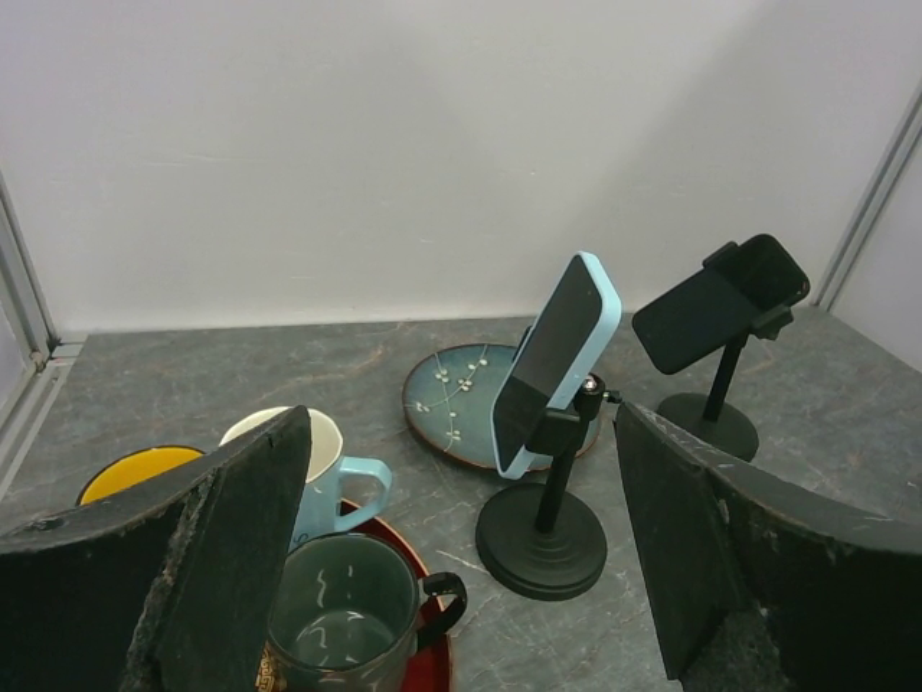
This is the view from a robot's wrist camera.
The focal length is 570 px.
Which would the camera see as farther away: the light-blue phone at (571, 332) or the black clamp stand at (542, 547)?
The black clamp stand
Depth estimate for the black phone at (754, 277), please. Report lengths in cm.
51.1 centimeters
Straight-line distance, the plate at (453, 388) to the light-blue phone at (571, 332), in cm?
31.1 centimeters
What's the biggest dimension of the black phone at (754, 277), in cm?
14.9 centimeters
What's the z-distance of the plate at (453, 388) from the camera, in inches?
25.1 inches
